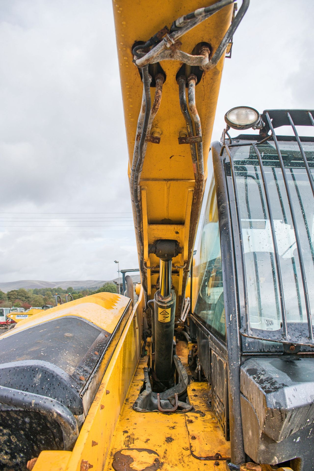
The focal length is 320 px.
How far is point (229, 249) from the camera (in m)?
1.38
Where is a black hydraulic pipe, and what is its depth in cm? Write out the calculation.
Location: (164, 336)
Edge pixels: (158, 289), (167, 387)
Apparent size = √((167 − 158)² + (387 − 289)²) = 98 px
Physical size ≈ 61.1 cm
Depth = focal length × physical size ÷ apparent size = 320 × 61.1 ÷ 98 = 199.5 cm
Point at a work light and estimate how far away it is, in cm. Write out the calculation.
Location: (242, 117)
Edge pixels: (224, 118), (260, 116)
Apparent size = √((260 − 224)² + (118 − 116)²) = 36 px
Physical size ≈ 16.7 cm
Depth = focal length × physical size ÷ apparent size = 320 × 16.7 ÷ 36 = 148.4 cm
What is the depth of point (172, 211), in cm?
166.1
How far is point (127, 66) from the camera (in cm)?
102.9
